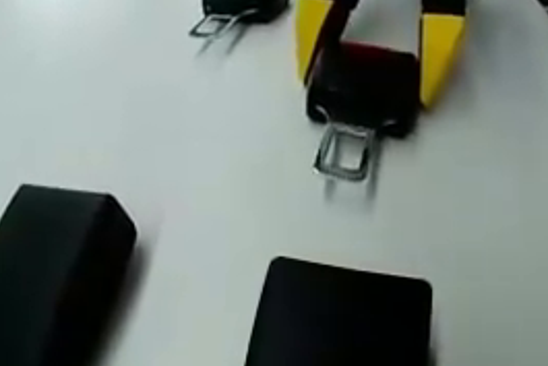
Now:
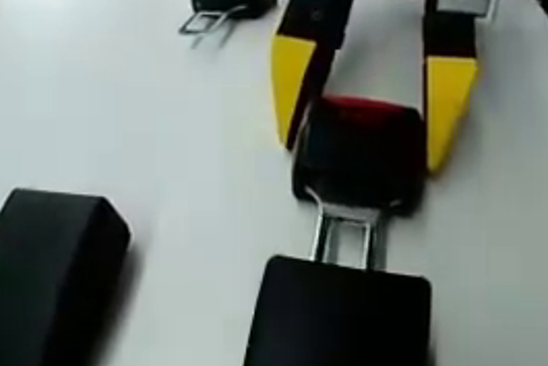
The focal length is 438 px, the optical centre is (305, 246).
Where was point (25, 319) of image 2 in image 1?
[30, 313]
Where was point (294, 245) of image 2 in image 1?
[298, 244]
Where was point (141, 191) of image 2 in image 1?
[149, 189]
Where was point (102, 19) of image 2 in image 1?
[112, 20]
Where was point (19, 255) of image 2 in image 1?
[25, 249]
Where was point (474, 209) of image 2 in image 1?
[480, 215]
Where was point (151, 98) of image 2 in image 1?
[160, 98]
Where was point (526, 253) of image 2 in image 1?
[530, 258]
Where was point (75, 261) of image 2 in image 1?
[81, 257]
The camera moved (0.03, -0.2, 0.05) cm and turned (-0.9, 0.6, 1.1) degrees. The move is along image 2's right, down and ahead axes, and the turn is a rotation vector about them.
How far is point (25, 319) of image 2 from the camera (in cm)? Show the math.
Same point in image 1: (30, 313)
Lens distortion: too large to triangulate
Depth by eye ≈ 11.6 cm
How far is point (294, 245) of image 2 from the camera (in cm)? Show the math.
Same point in image 1: (298, 244)
Lens distortion: small
With the camera's turn undone = (298, 244) rotated by (0.9, -0.6, -1.1) degrees = (293, 237)
Parallax in y = 237 - 245 = -8 px, too small to triangulate
Depth by eye ≈ 15.9 cm
